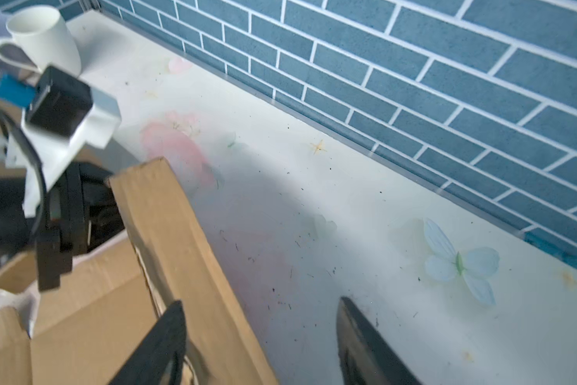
gripper-frame in-plane TCP move to the box @ (97,316) (cm)	18.1 left; 19.3 down
remaining fingertip advance to the box @ (97,316) (cm)	13.5
